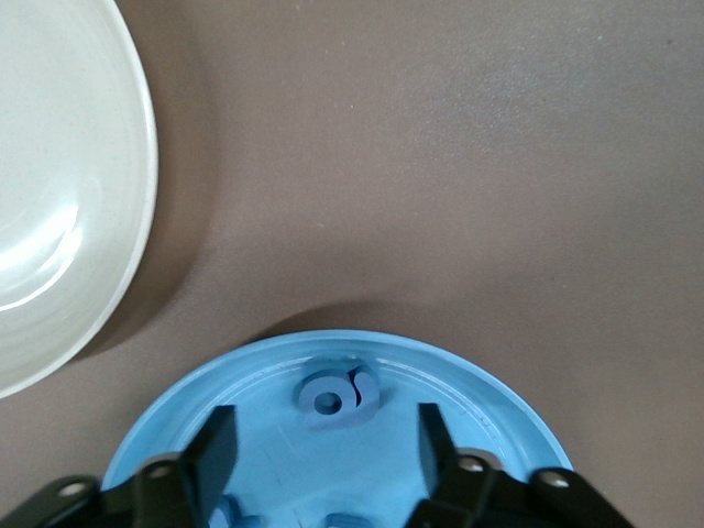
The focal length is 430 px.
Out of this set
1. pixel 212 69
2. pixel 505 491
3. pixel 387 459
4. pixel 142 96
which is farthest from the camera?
pixel 387 459

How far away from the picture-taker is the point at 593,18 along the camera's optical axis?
161 mm

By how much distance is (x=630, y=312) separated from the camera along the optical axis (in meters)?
0.179

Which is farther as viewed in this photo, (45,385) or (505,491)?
(45,385)

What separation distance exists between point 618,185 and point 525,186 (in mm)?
38

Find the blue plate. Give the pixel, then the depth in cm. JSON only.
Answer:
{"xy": [483, 413], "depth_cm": 17.7}

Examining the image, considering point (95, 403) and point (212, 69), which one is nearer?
point (212, 69)

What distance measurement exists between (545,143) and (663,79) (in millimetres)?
51

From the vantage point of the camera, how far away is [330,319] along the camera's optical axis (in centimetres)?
18.1

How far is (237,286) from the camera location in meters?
0.179

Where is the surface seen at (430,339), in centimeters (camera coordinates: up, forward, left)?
(-3.1, 18.2, -3.3)

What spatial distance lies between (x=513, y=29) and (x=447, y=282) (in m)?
0.101

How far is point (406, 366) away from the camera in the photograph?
0.571ft

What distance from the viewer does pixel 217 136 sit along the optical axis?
0.169 meters

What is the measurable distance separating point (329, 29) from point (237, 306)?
0.117 m

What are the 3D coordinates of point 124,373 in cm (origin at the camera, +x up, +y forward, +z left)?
(-4.7, 18.6, 10.1)

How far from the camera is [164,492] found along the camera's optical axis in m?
0.101

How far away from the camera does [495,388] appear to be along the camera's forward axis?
15.7 cm
